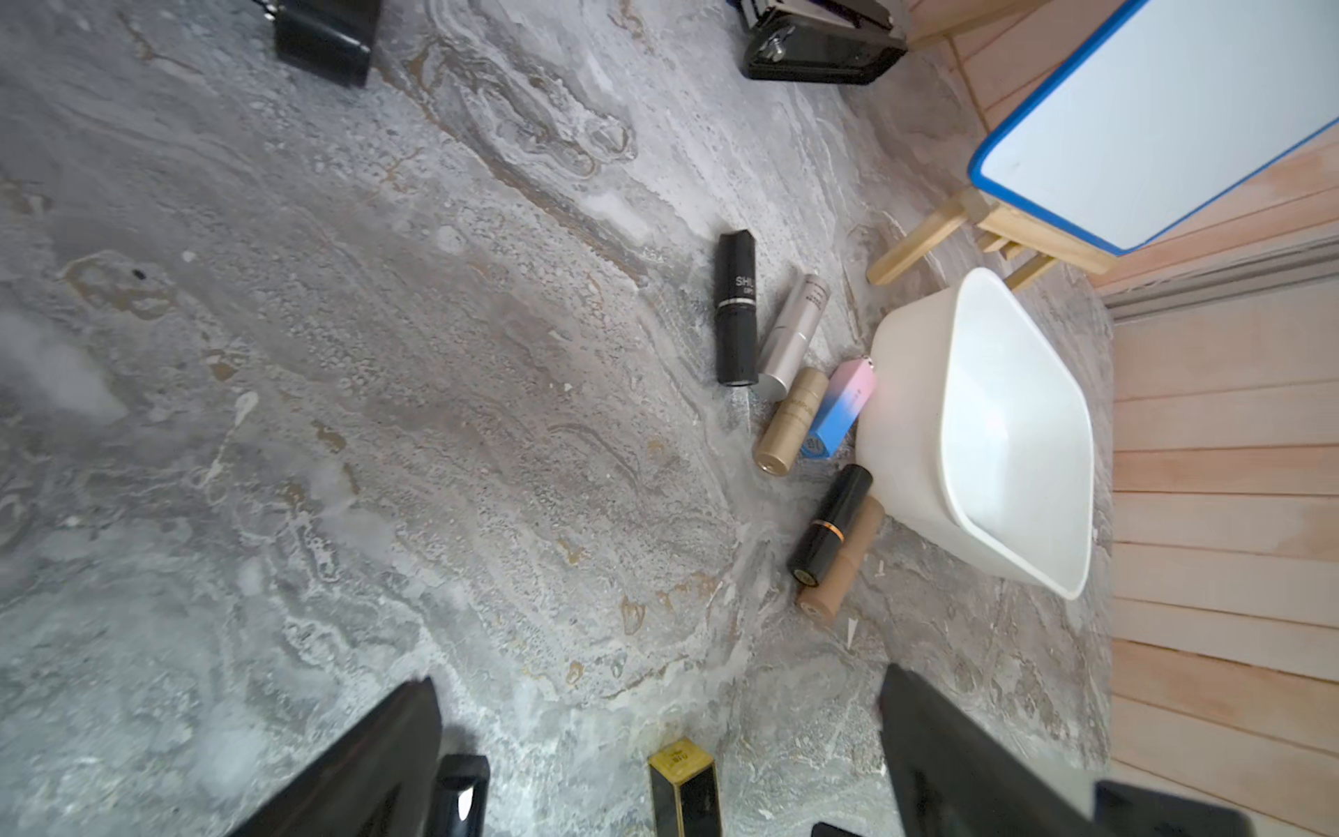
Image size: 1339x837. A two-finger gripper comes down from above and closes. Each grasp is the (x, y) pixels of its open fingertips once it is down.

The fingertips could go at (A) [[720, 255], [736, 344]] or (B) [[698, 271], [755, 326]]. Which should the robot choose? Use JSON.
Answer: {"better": "B", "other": "too_narrow"}

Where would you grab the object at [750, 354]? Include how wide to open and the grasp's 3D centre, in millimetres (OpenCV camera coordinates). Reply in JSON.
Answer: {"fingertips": [[688, 308], [763, 315]], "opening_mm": 54, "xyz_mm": [38, -58, 252]}

